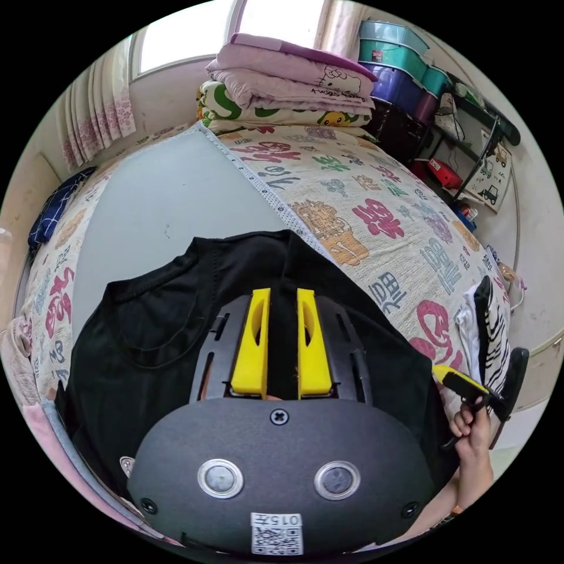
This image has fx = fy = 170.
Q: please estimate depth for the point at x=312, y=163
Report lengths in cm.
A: 40.8 cm.
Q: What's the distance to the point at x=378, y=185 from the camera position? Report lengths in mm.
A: 409 mm.
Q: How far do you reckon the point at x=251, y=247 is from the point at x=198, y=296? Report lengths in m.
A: 0.097 m.
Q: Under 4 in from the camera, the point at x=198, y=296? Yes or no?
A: No.
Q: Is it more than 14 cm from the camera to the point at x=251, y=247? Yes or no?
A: Yes.
